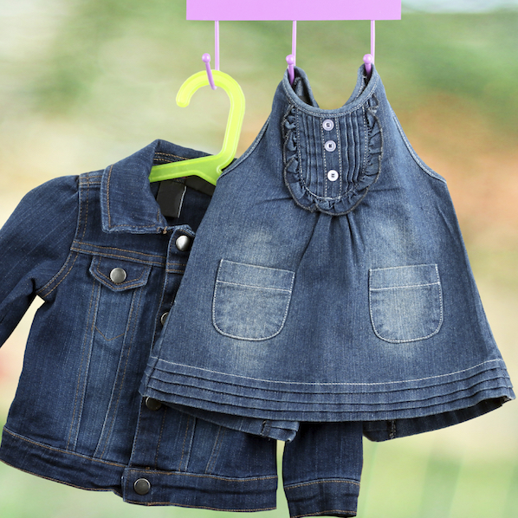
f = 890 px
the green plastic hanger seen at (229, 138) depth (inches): 31.4
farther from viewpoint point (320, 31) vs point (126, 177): point (320, 31)
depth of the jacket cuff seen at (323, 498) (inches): 31.0
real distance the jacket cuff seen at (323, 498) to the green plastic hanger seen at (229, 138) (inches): 13.0
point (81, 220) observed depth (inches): 32.5
